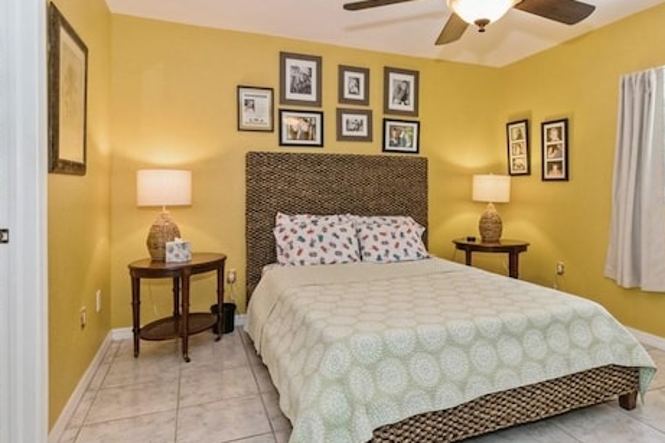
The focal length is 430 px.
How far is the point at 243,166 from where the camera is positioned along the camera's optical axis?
12.6ft

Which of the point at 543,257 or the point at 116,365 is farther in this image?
the point at 543,257

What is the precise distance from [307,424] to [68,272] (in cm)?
154

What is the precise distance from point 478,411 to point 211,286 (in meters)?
2.52

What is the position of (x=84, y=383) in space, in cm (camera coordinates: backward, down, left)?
(-273, 91, 140)

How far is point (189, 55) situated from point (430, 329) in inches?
118

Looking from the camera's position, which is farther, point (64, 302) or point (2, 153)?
point (64, 302)

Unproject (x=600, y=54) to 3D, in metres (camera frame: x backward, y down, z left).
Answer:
(-3.32, -1.40, -2.25)

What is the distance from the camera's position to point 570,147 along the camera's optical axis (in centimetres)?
371

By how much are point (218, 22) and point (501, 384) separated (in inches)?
131

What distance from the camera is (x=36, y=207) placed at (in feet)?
6.31

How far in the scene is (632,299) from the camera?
10.6 feet

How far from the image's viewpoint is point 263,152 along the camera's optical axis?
3823 millimetres

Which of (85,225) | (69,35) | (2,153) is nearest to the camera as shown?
(2,153)

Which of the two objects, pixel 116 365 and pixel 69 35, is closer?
pixel 69 35

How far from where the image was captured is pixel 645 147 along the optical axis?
2.92 meters

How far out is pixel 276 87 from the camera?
12.7 feet

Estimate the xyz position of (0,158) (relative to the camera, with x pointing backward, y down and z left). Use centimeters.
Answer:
(-187, -26, 130)

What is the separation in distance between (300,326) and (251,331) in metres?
1.19

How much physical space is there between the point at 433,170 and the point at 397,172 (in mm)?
468

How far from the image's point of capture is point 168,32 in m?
3.60

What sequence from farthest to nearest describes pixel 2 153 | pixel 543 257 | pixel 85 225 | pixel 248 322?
1. pixel 543 257
2. pixel 248 322
3. pixel 85 225
4. pixel 2 153

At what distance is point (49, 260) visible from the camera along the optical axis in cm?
209
